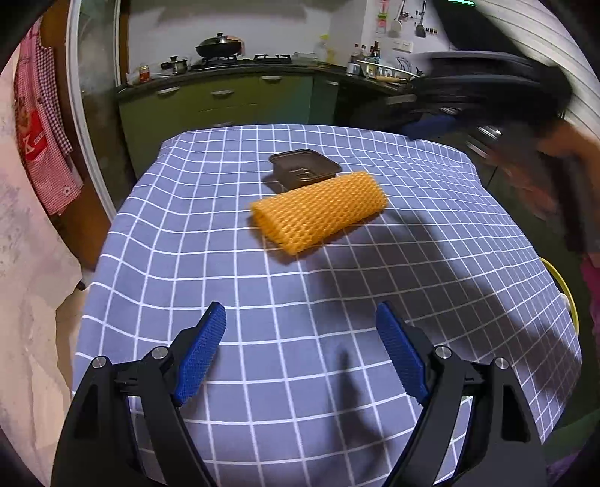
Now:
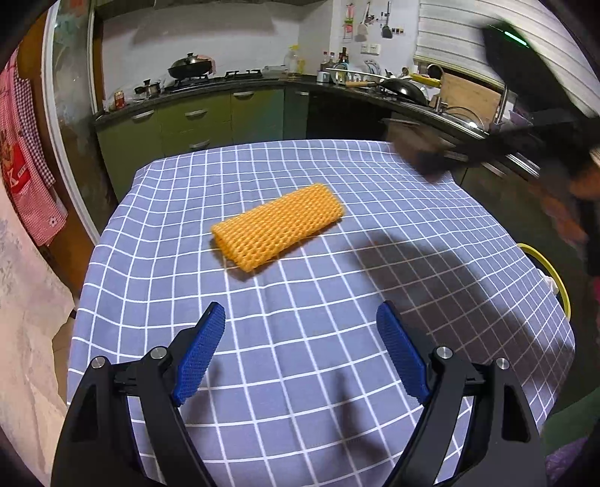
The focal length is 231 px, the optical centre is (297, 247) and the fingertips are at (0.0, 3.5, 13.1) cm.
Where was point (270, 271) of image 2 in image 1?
[315, 256]
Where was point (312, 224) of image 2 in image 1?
[359, 212]
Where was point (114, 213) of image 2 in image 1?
[138, 182]
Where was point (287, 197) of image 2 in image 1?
[334, 181]
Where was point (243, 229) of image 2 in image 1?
[290, 209]
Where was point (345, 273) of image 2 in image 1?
[389, 266]
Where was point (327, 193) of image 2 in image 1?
[373, 183]
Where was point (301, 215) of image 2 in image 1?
[348, 201]
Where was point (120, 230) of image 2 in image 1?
[145, 199]
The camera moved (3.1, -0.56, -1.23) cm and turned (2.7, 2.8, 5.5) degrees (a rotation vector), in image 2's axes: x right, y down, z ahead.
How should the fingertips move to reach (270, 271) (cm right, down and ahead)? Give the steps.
Match in image 1: (315, 256)
Lens distortion: small
Without the rotation = (315, 256) rotated by (-2.7, -2.8, -5.5) degrees = (305, 266)
Shift in x = 305 - 270 = 35 px
Pixels from centre = 305 - 297 = 8 px
Depth = (focal length * move right - pixels from centre * move ahead) / shift = (231 * 3.1 - 8 * (-1.23)) / 35 = (716.1 - (-9.84)) / 35 = 725.94 / 35 = 20.7 cm
Right of the camera = (x - centre x) * depth / focal length = (270 - 297) * 20.7 / 231 = -2.4 cm
Down from the camera = (y - centre y) * depth / focal length = (271 - 247) * 20.7 / 231 = 2.2 cm
Offset = (right, down, depth) - fingertips = (-2.4, 2.2, 20.7) - (0.0, 3.5, 13.1) = (-2.4, -1.3, 7.6) cm
Between the fingers? no
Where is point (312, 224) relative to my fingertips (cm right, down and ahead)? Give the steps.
Match in image 1: (359, 212)
Lens distortion: small
Without the rotation = (359, 212) rotated by (-2.7, -2.8, -5.5) degrees = (344, 218)
Shift in x = 344 - 312 = 32 px
Pixels from centre = 344 - 297 = 47 px
Depth = (focal length * move right - pixels from centre * move ahead) / shift = (231 * 3.1 - 47 * (-1.23)) / 32 = (716.1 - (-57.81)) / 32 = 773.91 / 32 = 24.2 cm
Right of the camera = (x - centre x) * depth / focal length = (312 - 297) * 24.2 / 231 = 1.6 cm
Down from the camera = (y - centre y) * depth / focal length = (224 - 247) * 24.2 / 231 = -2.4 cm
Offset = (right, down, depth) - fingertips = (1.6, -2.4, 24.2) - (0.0, 3.5, 13.1) = (1.6, -5.9, 11.1) cm
Between the fingers? no
